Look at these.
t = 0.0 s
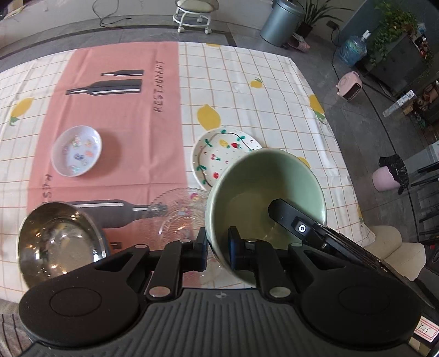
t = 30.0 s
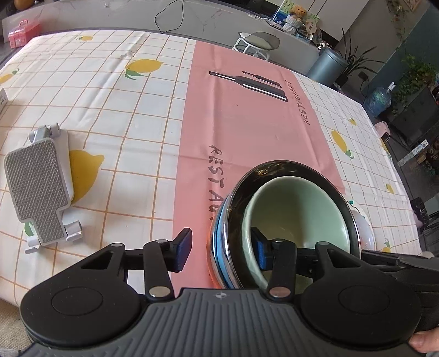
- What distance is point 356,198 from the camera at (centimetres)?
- 33.0 cm
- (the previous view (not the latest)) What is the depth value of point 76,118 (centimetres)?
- 30.5 cm
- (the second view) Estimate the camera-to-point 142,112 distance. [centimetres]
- 25.7 cm
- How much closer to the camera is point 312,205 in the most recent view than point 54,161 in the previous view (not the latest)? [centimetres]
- 9.9 cm
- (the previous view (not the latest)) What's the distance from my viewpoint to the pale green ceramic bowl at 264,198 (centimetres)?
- 17.6 cm
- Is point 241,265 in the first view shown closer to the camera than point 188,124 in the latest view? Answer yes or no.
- yes
